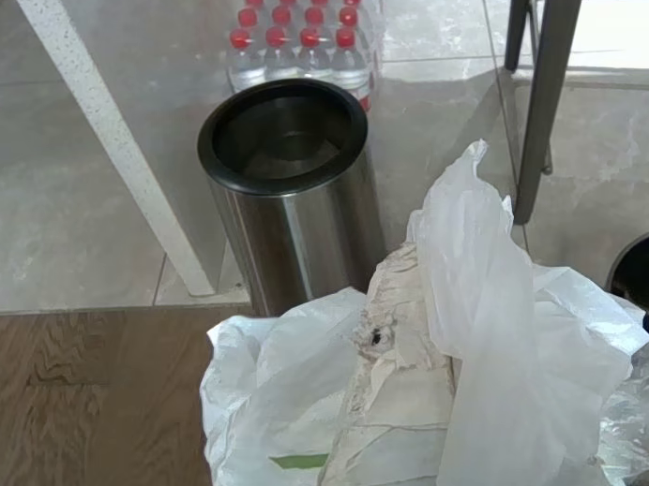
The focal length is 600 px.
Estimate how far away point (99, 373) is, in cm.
91.4
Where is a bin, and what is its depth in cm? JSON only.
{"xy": [284, 155], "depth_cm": 84.1}
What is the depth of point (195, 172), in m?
0.898
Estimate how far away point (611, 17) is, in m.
1.354
